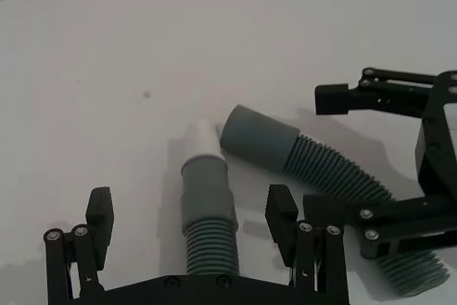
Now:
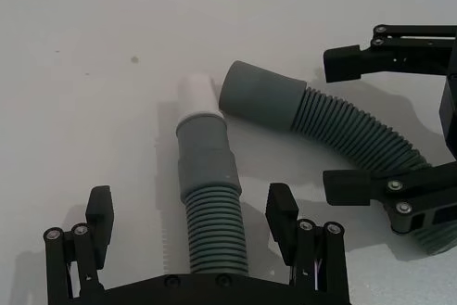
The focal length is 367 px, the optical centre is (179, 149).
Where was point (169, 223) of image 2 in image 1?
[167, 250]
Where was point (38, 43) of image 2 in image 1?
[64, 78]
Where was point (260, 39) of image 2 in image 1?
[264, 85]
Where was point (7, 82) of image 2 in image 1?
[35, 113]
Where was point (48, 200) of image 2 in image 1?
[63, 221]
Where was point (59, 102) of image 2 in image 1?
[79, 133]
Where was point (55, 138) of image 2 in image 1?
[73, 166]
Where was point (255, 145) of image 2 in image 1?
[250, 183]
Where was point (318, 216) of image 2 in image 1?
hidden
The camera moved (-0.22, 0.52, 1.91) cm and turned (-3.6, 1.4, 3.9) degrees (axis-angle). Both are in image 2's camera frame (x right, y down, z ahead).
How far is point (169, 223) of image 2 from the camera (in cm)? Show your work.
Same point in image 1: (167, 250)
Lens distortion: small
Corrected for the turn = (167, 250) rotated by (3.6, -1.4, -3.9) degrees = (164, 227)
Disparity in x = 164 - 169 = -5 px, too small to triangulate
Estimated depth ≈ 13.7 cm
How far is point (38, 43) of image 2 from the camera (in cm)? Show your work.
Same point in image 1: (64, 78)
Lens distortion: small
Corrected for the turn = (64, 78) rotated by (3.6, -1.4, -3.9) degrees = (47, 62)
Disparity in y = 62 - 43 = 19 px
Pixels from centre = 62 - 149 = -87 px
Depth = (focal length · move down - pixels from centre · move ahead) / disparity = (367 · 0.52 - (-87) · 1.91) / 19 = (190.84 - (-166.17)) / 19 = 357.01 / 19 = 18.8 cm
